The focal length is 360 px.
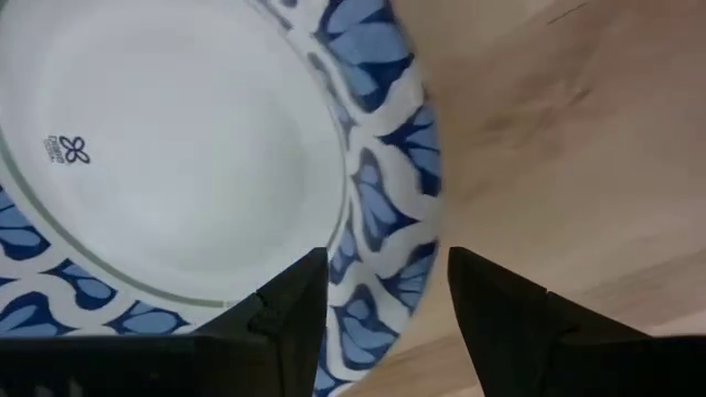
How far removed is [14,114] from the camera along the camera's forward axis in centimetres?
13.6

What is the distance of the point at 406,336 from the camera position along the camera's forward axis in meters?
0.16

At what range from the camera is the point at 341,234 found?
134 millimetres

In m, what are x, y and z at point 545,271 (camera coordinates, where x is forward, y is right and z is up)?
(0.143, 0.076, -0.028)

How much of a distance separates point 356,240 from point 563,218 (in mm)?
79

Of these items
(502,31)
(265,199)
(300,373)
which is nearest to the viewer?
(300,373)

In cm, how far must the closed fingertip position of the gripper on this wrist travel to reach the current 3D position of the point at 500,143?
6.0

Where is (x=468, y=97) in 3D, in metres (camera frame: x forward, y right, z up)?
(0.122, 0.038, 0.036)

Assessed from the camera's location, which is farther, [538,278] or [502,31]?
[538,278]

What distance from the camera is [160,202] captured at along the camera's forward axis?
14.6 cm

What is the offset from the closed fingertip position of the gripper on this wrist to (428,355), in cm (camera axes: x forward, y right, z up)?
(5.3, 2.3, -5.1)

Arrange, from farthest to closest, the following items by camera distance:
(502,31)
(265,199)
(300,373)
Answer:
(265,199) → (502,31) → (300,373)

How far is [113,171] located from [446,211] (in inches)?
5.30

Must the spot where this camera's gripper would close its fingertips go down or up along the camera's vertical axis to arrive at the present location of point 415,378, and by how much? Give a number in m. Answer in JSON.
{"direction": "down", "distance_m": 0.065}

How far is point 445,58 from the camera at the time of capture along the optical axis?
0.390 ft

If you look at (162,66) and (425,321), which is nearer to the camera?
(162,66)

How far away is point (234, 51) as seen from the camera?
12.1cm

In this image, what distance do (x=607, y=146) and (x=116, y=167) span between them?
0.19 m

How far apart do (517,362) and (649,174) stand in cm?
10.0

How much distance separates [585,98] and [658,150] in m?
0.03

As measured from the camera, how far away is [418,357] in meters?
0.16

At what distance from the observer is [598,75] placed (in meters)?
0.12

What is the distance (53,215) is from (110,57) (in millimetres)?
74

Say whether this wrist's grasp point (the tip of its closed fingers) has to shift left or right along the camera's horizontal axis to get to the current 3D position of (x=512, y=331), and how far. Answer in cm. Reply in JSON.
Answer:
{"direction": "right", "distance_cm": 2.1}

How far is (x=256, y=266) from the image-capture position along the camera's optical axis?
15.1cm

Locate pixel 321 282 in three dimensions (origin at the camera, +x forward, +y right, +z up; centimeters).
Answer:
(9.0, -0.9, -2.0)

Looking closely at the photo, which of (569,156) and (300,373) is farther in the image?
(569,156)
